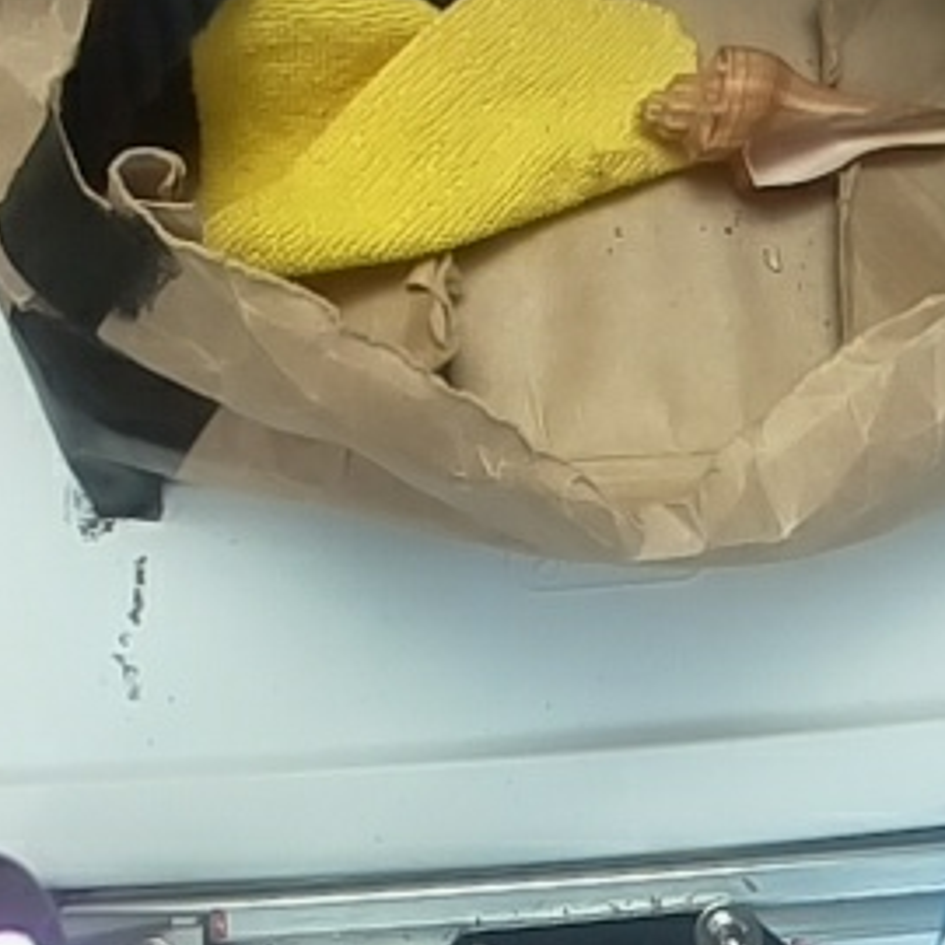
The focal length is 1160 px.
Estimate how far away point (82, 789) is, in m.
0.294
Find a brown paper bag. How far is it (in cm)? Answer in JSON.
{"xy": [663, 372], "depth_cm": 29.4}
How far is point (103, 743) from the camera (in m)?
0.295
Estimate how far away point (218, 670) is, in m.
0.296
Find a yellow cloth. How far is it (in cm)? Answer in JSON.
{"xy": [383, 127], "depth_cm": 28.9}
